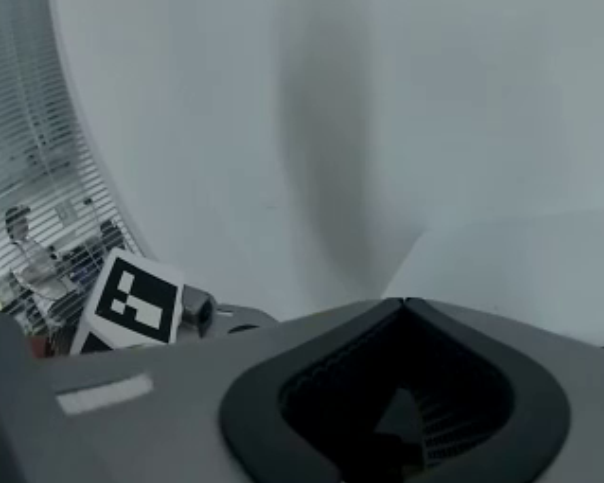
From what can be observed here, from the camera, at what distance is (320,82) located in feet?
1.509

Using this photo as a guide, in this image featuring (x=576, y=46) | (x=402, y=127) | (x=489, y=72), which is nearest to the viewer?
(x=576, y=46)

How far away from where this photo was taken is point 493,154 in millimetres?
356

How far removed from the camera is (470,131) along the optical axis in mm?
361

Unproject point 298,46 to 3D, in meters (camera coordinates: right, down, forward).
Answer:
(-0.029, -0.339, 0.449)

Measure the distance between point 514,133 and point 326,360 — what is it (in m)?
0.423

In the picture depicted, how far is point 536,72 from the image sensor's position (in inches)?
9.71

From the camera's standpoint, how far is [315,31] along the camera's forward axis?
41.5cm

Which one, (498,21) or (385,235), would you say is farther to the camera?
(385,235)

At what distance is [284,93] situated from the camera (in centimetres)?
51.6

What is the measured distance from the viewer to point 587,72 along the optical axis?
0.196m

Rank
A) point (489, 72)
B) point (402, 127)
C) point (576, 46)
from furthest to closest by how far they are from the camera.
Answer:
1. point (402, 127)
2. point (489, 72)
3. point (576, 46)

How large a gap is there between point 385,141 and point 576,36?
1.113 ft

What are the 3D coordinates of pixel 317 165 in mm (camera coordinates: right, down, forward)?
(25, -147, 561)

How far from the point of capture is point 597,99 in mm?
204

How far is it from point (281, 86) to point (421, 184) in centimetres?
32.6

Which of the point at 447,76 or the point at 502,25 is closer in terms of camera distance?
the point at 502,25

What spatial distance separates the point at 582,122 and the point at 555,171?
0.087m

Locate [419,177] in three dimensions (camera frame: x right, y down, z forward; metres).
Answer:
(0.195, -0.106, 0.448)

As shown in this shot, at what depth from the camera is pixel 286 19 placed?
43.4 cm

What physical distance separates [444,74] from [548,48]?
161mm

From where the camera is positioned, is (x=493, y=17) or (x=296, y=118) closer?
(x=493, y=17)

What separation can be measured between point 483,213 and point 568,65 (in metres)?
0.277
